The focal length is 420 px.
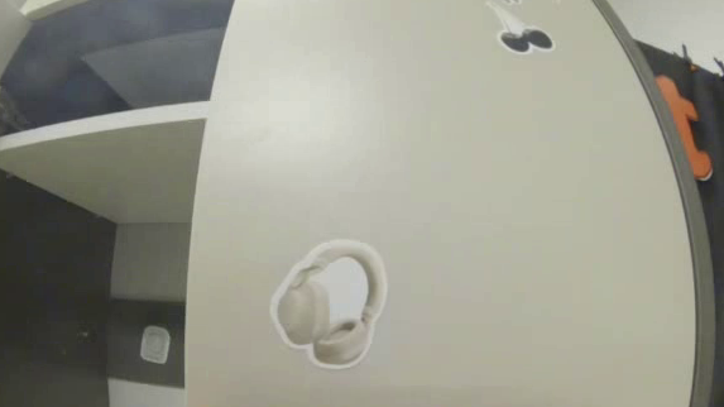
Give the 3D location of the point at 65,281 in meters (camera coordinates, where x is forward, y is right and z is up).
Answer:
(0.334, -0.311, -0.081)

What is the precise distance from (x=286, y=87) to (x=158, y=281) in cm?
34.7

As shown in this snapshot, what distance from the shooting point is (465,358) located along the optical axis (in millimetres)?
149

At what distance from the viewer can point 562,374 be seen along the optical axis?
0.15 meters

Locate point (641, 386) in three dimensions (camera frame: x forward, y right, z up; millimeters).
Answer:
(145, 140, -93)

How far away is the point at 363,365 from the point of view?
0.15m

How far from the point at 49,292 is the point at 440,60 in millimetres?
411

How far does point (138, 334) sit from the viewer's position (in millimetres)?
397

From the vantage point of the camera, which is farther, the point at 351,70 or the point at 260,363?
the point at 351,70

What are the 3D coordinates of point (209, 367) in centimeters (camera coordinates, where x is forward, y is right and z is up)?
(14.3, -6.2, -7.4)

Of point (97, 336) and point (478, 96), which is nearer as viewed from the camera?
point (478, 96)

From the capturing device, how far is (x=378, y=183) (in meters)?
0.18

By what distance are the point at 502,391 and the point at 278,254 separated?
0.376ft

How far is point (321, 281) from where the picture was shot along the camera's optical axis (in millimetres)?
158

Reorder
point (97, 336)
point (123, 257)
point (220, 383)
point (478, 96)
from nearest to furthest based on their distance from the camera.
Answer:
point (220, 383), point (478, 96), point (97, 336), point (123, 257)

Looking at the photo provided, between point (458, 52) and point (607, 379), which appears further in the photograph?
point (458, 52)

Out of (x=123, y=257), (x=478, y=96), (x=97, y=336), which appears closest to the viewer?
(x=478, y=96)

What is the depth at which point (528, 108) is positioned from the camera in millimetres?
197

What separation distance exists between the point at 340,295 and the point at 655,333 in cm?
16.0

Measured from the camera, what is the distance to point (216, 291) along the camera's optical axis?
0.509 ft

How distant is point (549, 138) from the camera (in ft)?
0.62

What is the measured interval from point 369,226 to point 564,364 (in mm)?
111

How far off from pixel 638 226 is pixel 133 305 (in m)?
0.49
